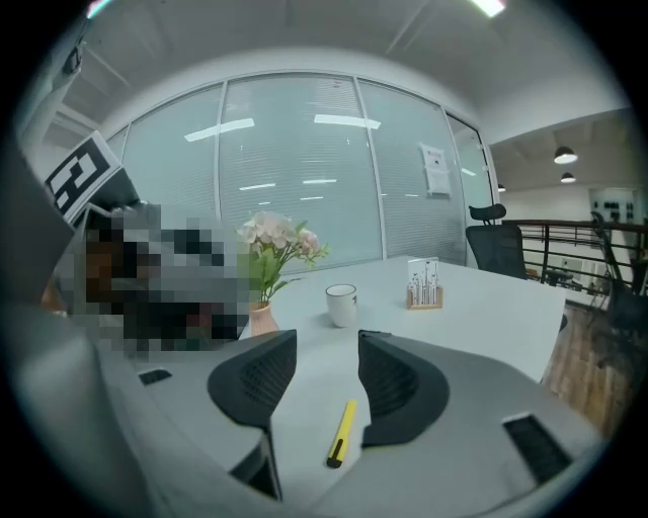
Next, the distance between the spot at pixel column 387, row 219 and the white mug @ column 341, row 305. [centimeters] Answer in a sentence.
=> The distance separating the spot at pixel column 387, row 219 and the white mug @ column 341, row 305 is roughly 94 cm.
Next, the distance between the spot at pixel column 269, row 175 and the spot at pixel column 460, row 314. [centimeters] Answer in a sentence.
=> The distance separating the spot at pixel column 269, row 175 and the spot at pixel column 460, row 314 is roughly 116 cm.
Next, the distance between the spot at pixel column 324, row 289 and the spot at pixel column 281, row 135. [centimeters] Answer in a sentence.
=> The distance separating the spot at pixel column 324, row 289 and the spot at pixel column 281, row 135 is roughly 105 cm.
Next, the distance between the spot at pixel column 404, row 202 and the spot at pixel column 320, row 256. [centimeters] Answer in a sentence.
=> The distance separating the spot at pixel column 404, row 202 and the spot at pixel column 320, row 256 is roughly 115 cm.
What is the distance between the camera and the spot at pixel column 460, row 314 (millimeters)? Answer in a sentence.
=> Measured from the camera, the spot at pixel column 460, row 314 is 316 mm away.
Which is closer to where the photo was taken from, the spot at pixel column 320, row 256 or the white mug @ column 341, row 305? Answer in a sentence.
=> Of the two, the spot at pixel column 320, row 256 and the white mug @ column 341, row 305, the one nearest the camera is the spot at pixel column 320, row 256.
